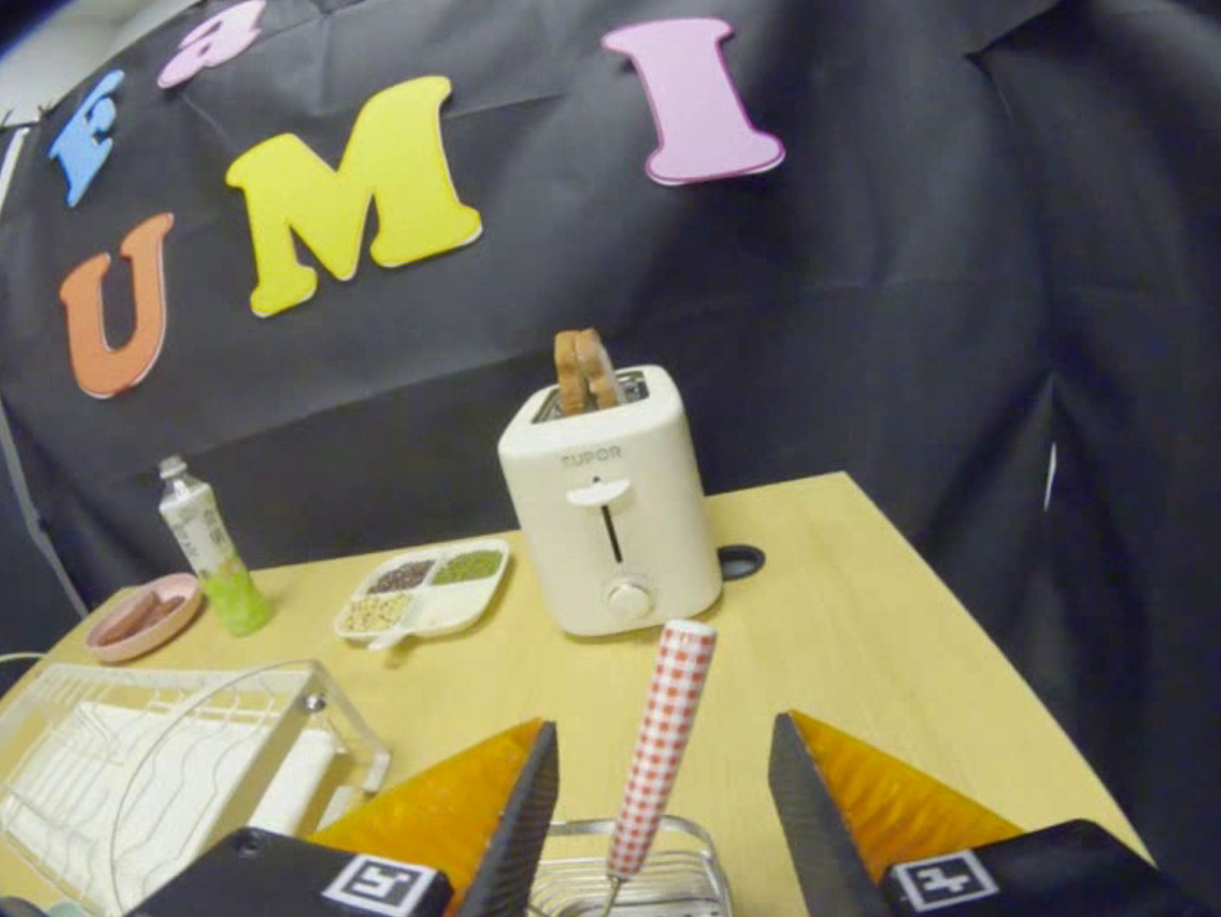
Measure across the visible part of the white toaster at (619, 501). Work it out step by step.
Physical size ~ 11.6 cm
Edges: (520, 525), (700, 483)
Size in the image = sqrt((700 - 520)**2 + (525 - 483)**2) = 185 px
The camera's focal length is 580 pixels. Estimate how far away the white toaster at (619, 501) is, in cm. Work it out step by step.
Depth = focal length * physical size / size in the image = 580 * 11.6 / 185 = 36.4 cm
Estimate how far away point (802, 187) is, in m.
0.563
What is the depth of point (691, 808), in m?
0.245
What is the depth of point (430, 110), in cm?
50.1
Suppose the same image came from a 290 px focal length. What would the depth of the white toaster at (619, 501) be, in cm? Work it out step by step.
Depth = focal length * physical size / size in the image = 290 * 11.6 / 185 = 18.2 cm
